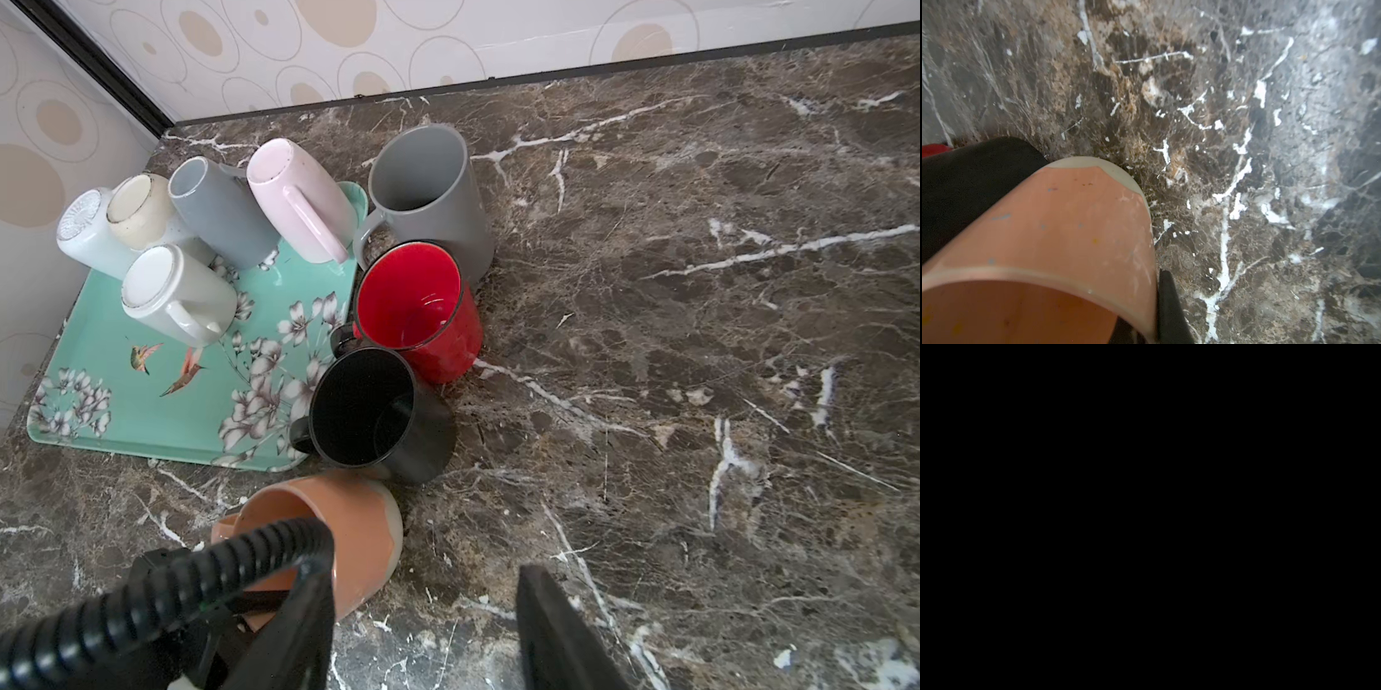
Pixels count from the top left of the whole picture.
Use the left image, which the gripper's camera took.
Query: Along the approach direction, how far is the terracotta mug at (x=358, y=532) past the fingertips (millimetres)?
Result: 135mm forward.
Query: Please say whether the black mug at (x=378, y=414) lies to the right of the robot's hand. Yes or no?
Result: No.
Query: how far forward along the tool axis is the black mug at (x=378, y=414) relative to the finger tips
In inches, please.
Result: Approx. 9.3in.
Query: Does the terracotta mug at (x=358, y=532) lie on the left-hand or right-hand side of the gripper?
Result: Left, I think.
